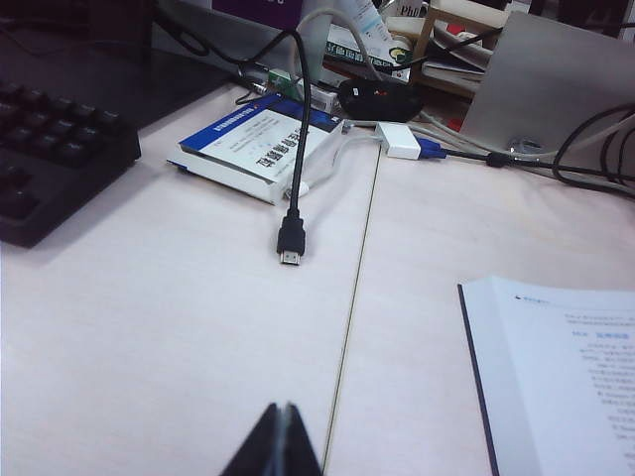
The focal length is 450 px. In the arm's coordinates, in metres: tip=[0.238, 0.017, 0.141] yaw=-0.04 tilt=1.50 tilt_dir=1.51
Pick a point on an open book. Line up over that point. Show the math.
Open book: pixel (566, 388)
Where the gripper would land: below the picture
Error right in the picture ≈ 0.182 m
Error up in the picture ≈ 0.126 m
Picture right, in the arm's axes = (cos(yaw), sin(yaw)) = (cos(-0.04), sin(-0.04)) = (0.999, -0.040)
Picture up, in the arm's axes = (-sin(yaw), cos(yaw)) = (0.040, 0.999)
Move = error right × picture right + error up × picture up = 0.182 × (0.999, -0.040) + 0.126 × (0.040, 0.999) = (0.187, 0.119) m
Goal = tip + move = (0.238, 0.017) + (0.187, 0.119) = (0.425, 0.136) m
Distance to move = √(0.187² + 0.119²) = 0.222 m
Lined up to begin with (within 0.02 m)? 0.222 ≥ 0.02, so no
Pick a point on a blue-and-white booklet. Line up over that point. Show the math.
Blue-and-white booklet: pixel (260, 148)
Where the gripper would land: below the picture
Error right in the picture ≈ -0.038 m
Error up in the picture ≈ 0.333 m
Picture right, in the arm's axes = (cos(yaw), sin(yaw)) = (cos(-0.04), sin(-0.04)) = (0.999, -0.040)
Picture up, in the arm's axes = (-sin(yaw), cos(yaw)) = (0.040, 0.999)
Move = error right × picture right + error up × picture up = -0.038 × (0.999, -0.040) + 0.333 × (0.040, 0.999) = (-0.025, 0.334) m
Goal = tip + move = (0.238, 0.017) + (-0.025, 0.334) = (0.213, 0.351) m
Distance to move = √((-0.025)² + 0.334²) = 0.335 m
Lined up to begin with (within 0.02 m)? 0.335 ≥ 0.02, so no
